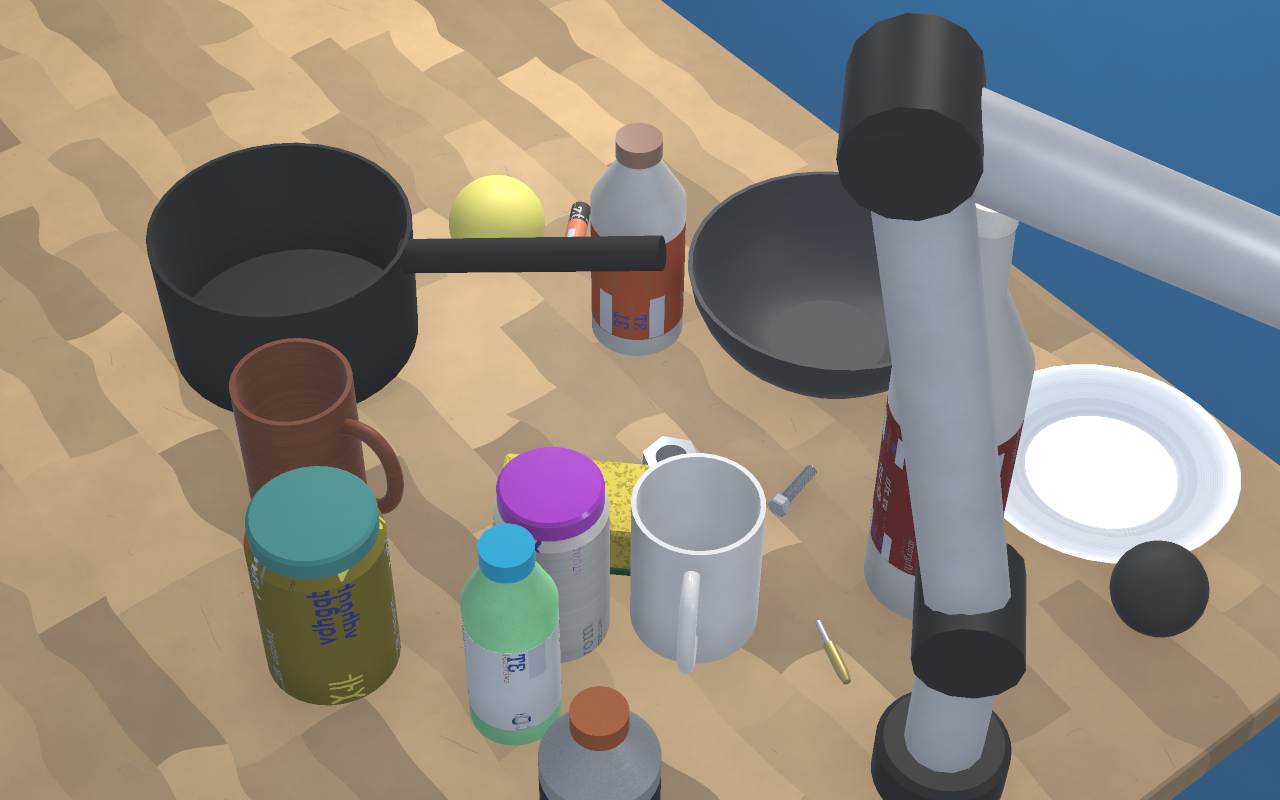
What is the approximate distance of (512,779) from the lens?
1121 mm

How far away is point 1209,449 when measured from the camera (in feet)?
4.206

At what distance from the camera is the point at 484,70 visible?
5.153 feet

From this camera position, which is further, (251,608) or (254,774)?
(251,608)

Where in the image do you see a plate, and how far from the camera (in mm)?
(1118, 464), 1283 mm

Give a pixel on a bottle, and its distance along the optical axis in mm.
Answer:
[599,752], 1000 mm

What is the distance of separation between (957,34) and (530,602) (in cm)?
40.6

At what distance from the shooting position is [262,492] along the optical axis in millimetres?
1095

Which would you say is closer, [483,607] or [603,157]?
[483,607]

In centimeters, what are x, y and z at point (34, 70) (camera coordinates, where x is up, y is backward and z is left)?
(25.6, -156.5, 47.0)

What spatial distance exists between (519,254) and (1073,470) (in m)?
0.377

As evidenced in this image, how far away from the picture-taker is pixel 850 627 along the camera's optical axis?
119.6 centimetres

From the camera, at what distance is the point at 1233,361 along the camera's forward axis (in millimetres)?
1617

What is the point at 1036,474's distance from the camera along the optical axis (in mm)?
1277

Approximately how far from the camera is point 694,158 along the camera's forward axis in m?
1.498

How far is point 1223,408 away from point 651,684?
695mm

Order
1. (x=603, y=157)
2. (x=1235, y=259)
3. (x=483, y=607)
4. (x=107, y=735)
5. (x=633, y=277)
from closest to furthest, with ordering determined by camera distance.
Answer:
(x=1235, y=259), (x=483, y=607), (x=107, y=735), (x=633, y=277), (x=603, y=157)

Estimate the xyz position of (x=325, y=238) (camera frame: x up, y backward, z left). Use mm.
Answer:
(113, -1410, 220)

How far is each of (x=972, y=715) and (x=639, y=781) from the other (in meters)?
0.180
